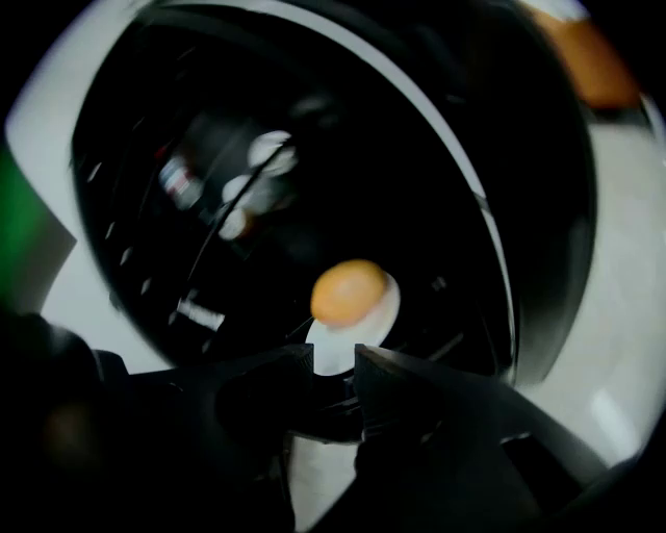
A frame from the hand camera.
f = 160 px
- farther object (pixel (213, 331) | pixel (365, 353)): pixel (213, 331)
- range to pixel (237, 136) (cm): 29.3
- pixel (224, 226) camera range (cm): 22.9
